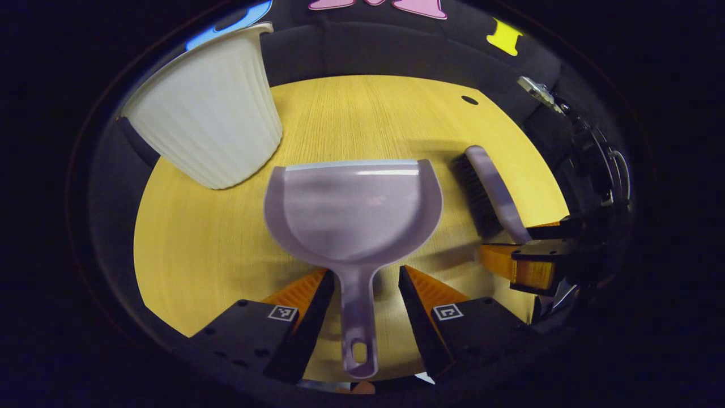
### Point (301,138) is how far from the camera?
Depth: 0.231 metres.

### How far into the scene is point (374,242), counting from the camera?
Looks like 0.163 metres.

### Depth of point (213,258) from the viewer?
0.157 metres from the camera.

